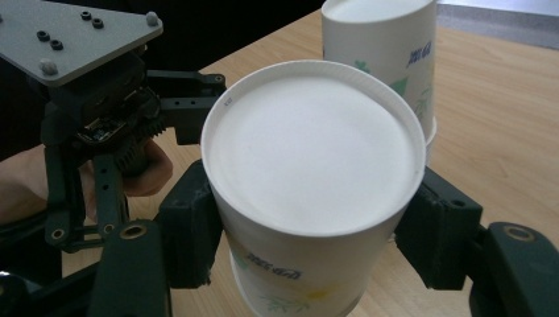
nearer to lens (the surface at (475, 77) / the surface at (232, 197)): the surface at (232, 197)
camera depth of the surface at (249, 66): 50.8 centimeters
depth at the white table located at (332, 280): not visible
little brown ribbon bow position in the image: not visible
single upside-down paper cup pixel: (310, 192)
